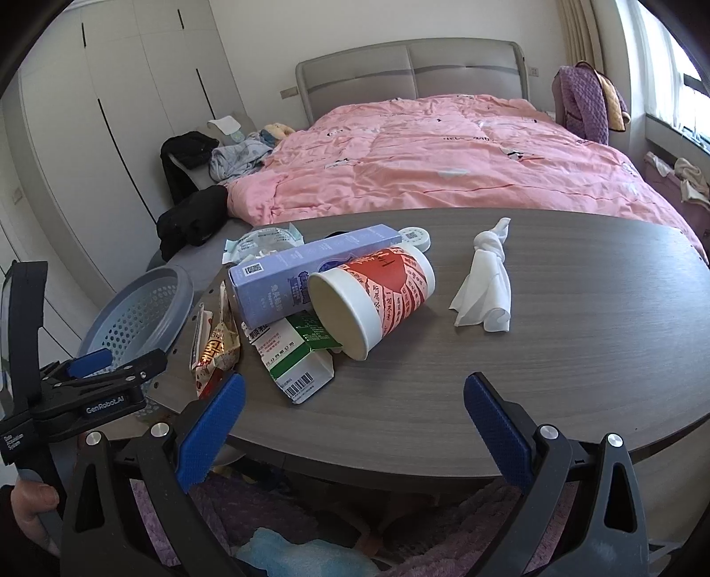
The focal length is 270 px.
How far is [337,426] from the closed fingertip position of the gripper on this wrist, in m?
0.070

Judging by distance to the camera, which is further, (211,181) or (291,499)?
(211,181)

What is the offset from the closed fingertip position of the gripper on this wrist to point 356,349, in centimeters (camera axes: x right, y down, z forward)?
(0.0, 0.0, 5.9)

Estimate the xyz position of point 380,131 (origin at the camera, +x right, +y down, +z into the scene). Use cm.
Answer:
(12.5, -81.7, 116.2)

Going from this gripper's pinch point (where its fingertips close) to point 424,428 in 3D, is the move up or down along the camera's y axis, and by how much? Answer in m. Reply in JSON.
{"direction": "down", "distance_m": 0.049}

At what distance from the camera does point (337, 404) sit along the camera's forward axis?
18.6cm

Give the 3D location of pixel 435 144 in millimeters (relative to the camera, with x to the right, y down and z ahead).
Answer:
(269, -511, 785)

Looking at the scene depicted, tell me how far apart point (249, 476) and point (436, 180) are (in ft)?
2.715

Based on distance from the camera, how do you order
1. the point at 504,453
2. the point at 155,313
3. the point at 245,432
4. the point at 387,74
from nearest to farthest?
1. the point at 504,453
2. the point at 245,432
3. the point at 155,313
4. the point at 387,74

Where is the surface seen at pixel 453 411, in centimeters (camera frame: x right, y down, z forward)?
(6.5, 7.6, 16.2)

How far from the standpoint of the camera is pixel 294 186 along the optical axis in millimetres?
779

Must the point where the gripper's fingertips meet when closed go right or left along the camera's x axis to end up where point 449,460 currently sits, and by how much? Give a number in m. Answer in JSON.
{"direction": "right", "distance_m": 0.057}

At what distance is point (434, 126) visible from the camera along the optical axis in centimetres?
102.5

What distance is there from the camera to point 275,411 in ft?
0.627

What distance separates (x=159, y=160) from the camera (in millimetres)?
1277

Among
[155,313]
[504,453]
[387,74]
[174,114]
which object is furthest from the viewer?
[387,74]

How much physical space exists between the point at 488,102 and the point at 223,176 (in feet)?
6.046

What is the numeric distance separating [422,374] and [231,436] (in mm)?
160

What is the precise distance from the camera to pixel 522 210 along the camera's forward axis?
30.3 cm

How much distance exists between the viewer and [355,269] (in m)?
0.184

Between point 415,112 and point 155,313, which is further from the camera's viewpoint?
point 415,112

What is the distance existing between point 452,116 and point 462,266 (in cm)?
143.4

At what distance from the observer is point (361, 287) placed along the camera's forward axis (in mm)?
172

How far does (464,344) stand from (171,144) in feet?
5.935

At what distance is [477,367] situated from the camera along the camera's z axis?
18.0 centimetres

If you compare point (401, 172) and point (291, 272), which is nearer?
point (291, 272)

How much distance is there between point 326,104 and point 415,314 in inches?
89.90
